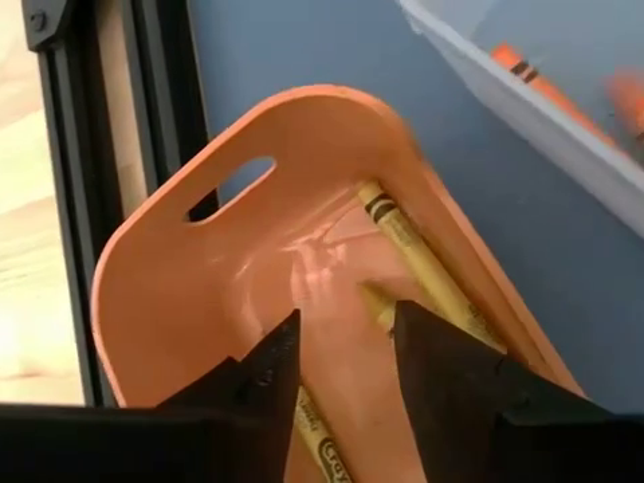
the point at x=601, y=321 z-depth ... 12.7cm
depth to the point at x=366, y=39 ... 15.3cm
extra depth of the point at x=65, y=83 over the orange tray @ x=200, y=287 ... 3.7cm
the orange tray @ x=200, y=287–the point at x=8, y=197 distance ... 16.6cm
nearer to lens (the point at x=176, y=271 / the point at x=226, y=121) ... the point at x=176, y=271
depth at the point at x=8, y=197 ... 23.8cm
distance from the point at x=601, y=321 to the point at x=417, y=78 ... 9.3cm
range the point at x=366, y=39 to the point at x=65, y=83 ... 13.7cm
